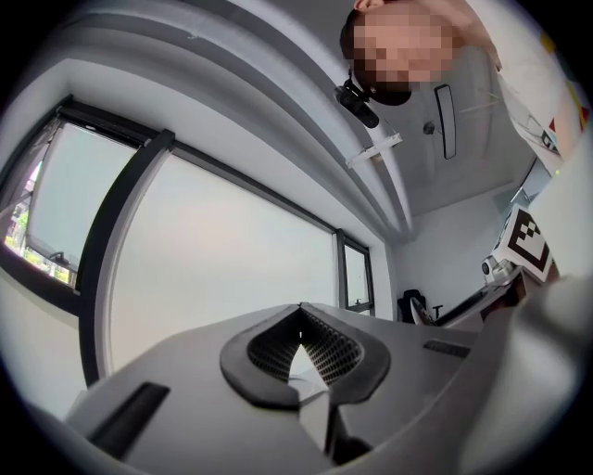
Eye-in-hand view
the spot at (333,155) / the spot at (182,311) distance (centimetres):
131
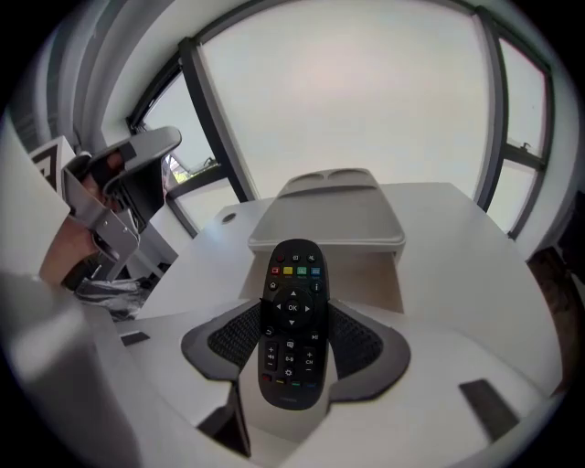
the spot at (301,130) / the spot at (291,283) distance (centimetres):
76
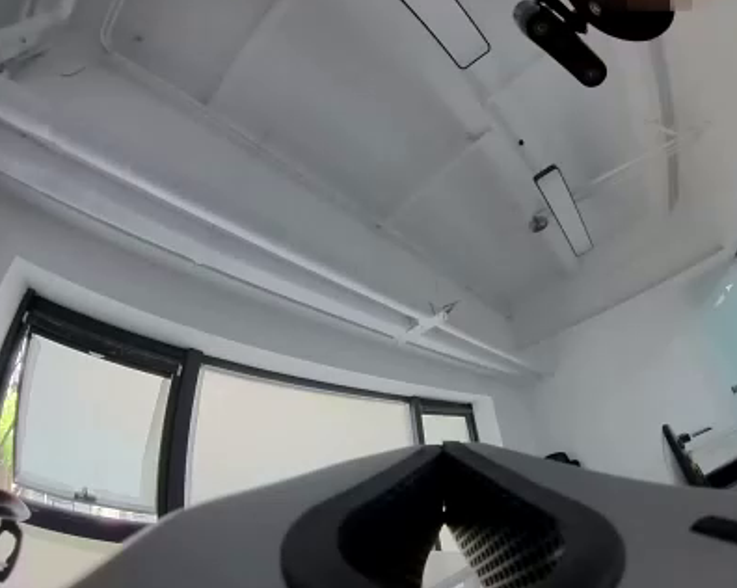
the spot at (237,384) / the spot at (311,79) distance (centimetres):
198
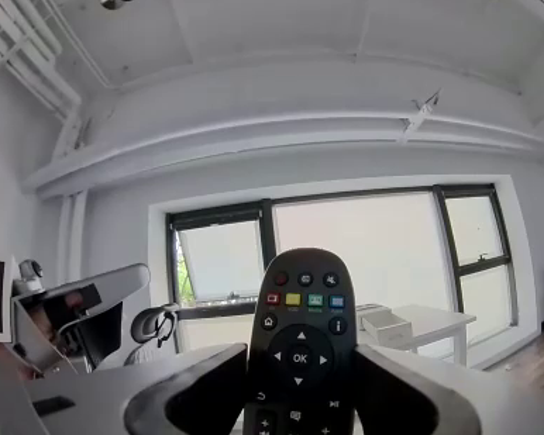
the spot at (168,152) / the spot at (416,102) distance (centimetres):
164
